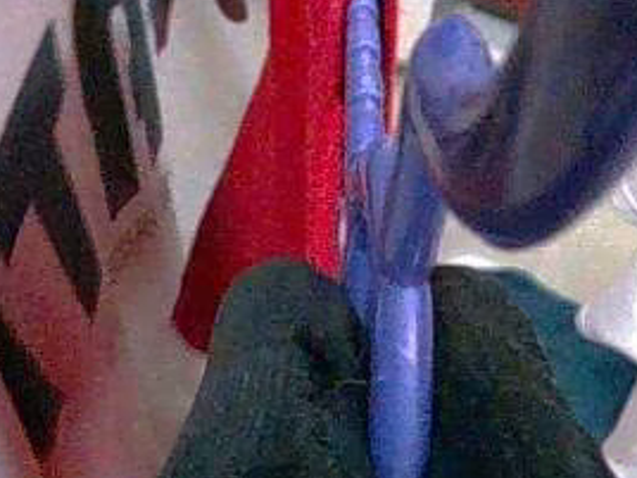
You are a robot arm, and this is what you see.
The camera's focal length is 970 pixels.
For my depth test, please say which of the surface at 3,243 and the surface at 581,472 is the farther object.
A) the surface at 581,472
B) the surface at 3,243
B)
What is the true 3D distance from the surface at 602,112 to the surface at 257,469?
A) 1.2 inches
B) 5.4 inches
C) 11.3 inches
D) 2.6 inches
A)
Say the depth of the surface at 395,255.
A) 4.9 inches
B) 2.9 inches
B)
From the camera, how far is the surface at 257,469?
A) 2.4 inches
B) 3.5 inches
A)
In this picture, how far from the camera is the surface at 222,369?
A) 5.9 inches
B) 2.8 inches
B)
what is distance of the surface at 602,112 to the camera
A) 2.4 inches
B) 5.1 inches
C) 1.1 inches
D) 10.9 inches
A)
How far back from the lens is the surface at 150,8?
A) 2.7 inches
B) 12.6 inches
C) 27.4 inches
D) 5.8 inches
B)
